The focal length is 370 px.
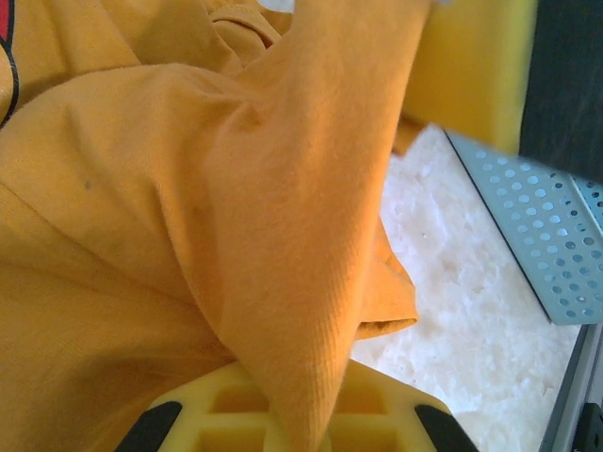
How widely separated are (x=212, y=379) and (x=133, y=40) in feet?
0.413

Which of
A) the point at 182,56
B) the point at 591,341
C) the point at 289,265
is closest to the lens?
the point at 289,265

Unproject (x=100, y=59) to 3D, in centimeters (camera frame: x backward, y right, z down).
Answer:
(-11.6, -6.2, -5.4)

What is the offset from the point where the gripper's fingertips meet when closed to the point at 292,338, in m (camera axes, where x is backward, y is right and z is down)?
(0.031, -0.001, -0.016)

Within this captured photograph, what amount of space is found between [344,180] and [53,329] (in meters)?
0.090

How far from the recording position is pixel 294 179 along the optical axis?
6.9 cm

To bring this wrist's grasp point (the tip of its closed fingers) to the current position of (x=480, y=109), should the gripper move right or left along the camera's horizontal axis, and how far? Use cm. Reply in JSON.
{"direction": "right", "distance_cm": 3.5}

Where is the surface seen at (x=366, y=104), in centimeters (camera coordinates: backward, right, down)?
(-6.8, 1.3, -2.3)

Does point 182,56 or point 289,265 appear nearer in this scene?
point 289,265

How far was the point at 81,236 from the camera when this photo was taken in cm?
9.8

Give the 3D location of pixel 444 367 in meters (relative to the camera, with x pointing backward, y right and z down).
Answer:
(-0.274, 0.111, 0.103)

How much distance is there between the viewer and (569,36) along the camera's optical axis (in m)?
0.062

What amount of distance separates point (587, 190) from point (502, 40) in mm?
350

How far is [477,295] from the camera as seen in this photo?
33.4 centimetres

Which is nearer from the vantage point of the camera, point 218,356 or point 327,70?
point 327,70

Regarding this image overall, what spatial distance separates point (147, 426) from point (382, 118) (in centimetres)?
6.5

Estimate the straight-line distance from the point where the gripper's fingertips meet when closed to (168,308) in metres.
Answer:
0.042

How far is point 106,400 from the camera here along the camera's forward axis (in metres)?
0.103

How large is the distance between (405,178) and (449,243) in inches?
2.85

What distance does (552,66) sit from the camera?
0.210ft

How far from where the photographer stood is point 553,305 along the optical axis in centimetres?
39.6

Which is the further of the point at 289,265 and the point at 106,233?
the point at 106,233

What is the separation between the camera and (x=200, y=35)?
162mm

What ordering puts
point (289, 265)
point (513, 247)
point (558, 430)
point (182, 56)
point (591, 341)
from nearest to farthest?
point (289, 265) < point (182, 56) < point (558, 430) < point (513, 247) < point (591, 341)

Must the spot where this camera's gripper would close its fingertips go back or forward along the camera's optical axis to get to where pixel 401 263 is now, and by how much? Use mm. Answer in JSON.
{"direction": "forward", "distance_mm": 190}

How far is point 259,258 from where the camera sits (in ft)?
0.229

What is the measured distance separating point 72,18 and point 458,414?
31.3 cm
